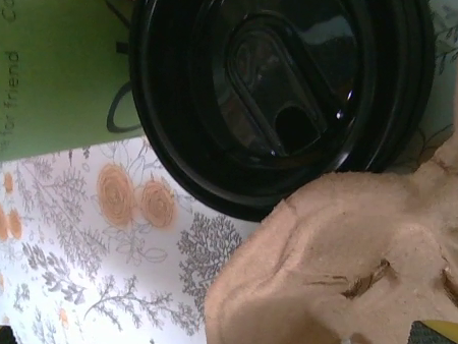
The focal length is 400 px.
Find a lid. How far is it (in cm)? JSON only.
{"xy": [280, 73], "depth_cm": 13.0}
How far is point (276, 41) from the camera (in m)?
0.130
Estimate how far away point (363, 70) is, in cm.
10.0
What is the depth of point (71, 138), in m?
0.159
